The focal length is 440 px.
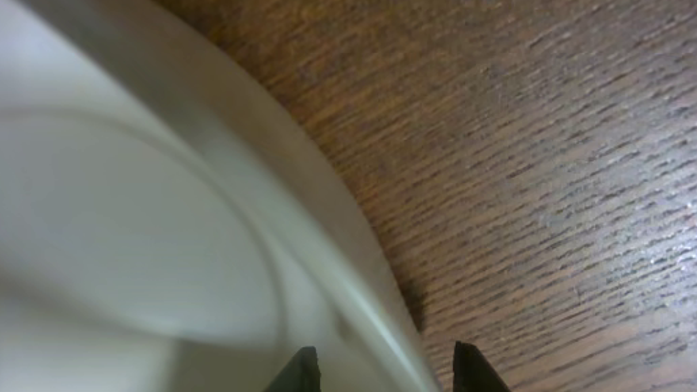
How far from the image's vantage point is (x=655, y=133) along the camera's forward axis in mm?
86

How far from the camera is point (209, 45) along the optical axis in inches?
3.47

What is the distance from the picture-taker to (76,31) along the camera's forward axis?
0.08m

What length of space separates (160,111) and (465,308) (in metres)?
0.08

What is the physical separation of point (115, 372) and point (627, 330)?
0.435 feet

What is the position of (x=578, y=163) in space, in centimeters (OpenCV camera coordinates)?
(4.8, -0.7, 9.0)

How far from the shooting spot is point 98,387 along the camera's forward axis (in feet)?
0.40

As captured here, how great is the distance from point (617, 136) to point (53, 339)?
0.477ft

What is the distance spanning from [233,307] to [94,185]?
4.1cm

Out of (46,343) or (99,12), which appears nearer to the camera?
(99,12)

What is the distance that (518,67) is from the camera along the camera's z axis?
8.5 cm

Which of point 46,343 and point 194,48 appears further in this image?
point 46,343

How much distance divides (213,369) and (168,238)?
3.8 cm

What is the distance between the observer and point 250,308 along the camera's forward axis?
0.11 m

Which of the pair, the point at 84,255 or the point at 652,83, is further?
the point at 84,255

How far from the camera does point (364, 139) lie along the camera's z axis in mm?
92

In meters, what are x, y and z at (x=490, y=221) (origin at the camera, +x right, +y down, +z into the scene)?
(0.032, 0.006, 0.096)

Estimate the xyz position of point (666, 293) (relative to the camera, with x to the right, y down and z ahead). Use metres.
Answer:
(0.075, 0.023, 0.098)

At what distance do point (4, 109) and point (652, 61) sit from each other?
13.0 cm

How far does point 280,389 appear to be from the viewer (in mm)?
73

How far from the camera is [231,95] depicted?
8.5cm
